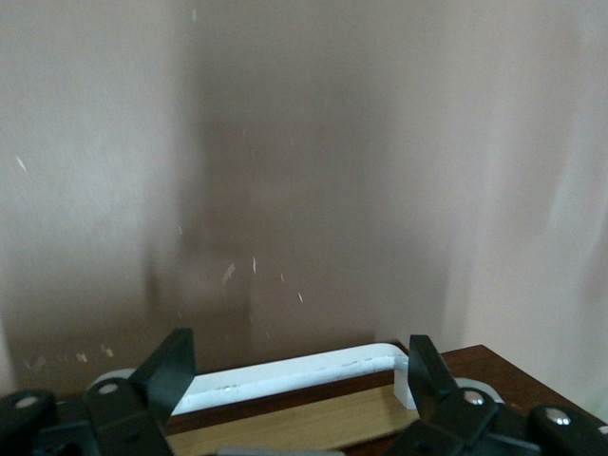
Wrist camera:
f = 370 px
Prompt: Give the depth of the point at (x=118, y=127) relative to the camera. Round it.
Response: approx. 24 cm

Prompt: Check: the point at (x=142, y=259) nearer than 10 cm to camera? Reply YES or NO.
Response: NO

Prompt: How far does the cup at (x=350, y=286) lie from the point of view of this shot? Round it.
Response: no cup in this image

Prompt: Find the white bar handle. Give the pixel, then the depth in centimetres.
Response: (x=294, y=371), 23 cm

